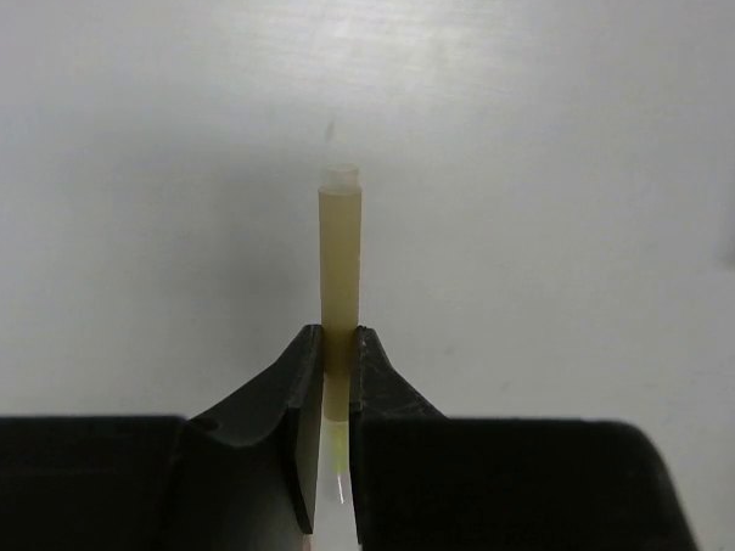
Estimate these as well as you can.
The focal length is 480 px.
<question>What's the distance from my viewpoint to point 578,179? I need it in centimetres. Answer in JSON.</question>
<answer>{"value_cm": 26.5}</answer>
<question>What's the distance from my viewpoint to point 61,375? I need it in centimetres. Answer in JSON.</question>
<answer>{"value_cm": 26.9}</answer>
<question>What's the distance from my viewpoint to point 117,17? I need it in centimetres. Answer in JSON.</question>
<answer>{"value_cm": 21.3}</answer>
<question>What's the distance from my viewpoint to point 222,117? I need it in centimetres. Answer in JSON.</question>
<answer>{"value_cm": 23.3}</answer>
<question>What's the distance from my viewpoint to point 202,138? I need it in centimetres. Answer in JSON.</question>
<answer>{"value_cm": 23.5}</answer>
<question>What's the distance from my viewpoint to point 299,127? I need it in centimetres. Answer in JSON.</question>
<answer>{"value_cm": 23.9}</answer>
